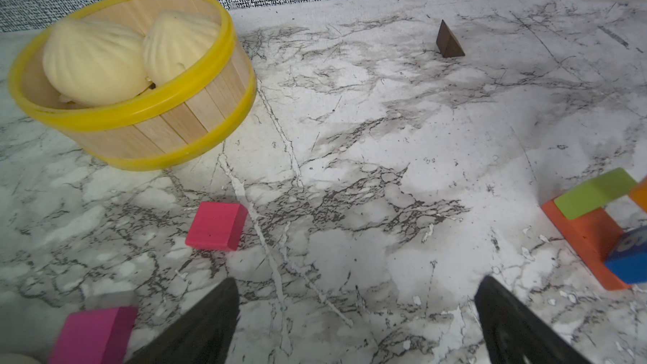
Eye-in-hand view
<question>True or false: from the camera, it is false that the orange block at pixel x=592, y=232 is right of the pink-red cube at pixel x=214, y=232?</question>
<answer>False.</answer>
<question>Suppose the orange block at pixel x=592, y=232 got nudged directly away from the pink-red cube at pixel x=214, y=232. Would it move to the left or right in the image?</question>
<answer>Right.</answer>
